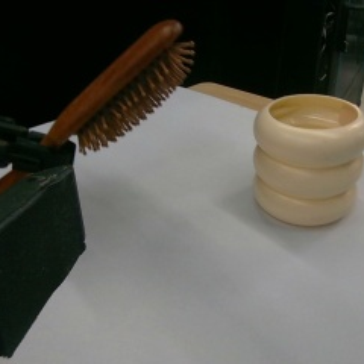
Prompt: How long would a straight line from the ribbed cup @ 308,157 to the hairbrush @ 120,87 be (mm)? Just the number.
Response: 154

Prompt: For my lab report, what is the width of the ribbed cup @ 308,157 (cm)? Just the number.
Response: 10

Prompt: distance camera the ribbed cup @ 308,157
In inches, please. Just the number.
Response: 11

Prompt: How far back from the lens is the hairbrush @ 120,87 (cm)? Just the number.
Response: 24

